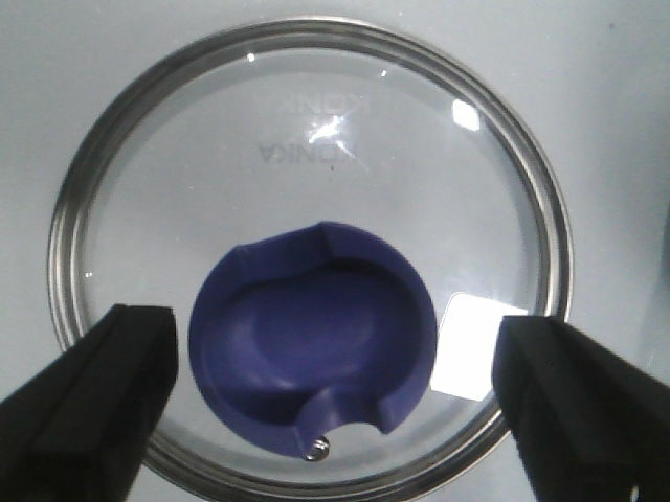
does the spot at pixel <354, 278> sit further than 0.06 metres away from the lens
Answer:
Yes.
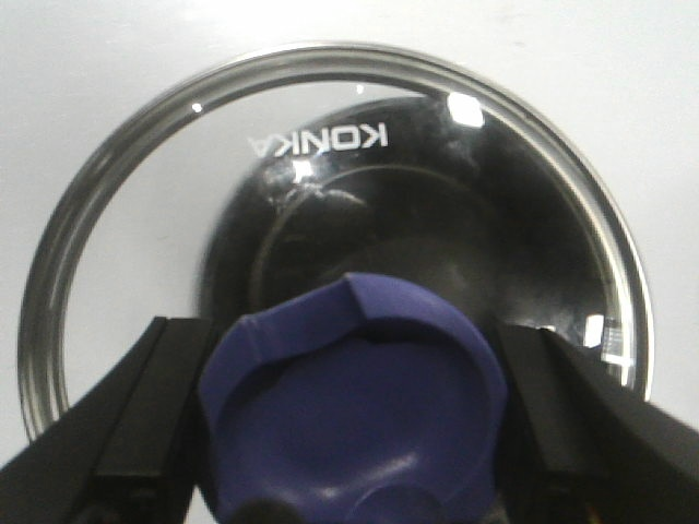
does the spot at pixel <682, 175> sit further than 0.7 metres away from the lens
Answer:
No.
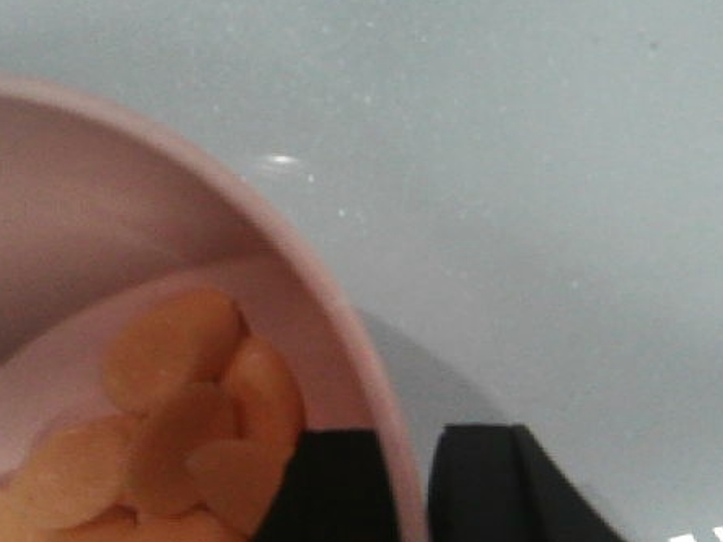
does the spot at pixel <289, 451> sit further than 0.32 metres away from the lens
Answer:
No.
